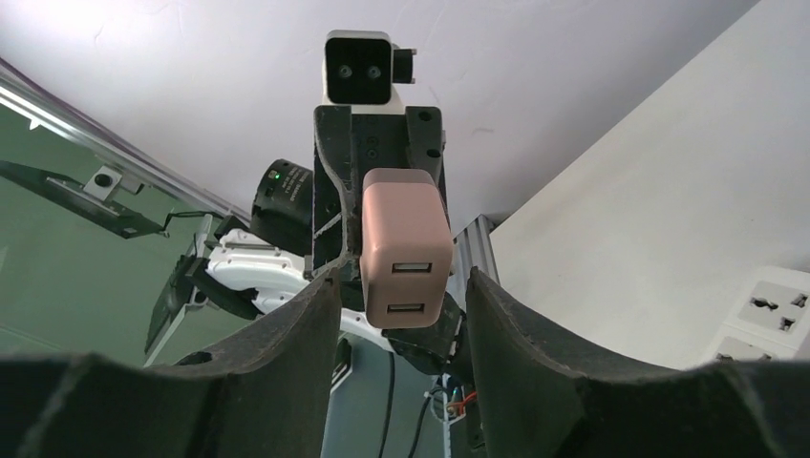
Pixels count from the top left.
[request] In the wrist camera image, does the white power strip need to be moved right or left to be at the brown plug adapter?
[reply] Left
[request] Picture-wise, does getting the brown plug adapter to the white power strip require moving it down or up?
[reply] Down
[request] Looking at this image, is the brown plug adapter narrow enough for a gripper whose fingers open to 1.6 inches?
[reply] Yes
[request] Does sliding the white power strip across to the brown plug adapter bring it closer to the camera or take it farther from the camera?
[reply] Closer
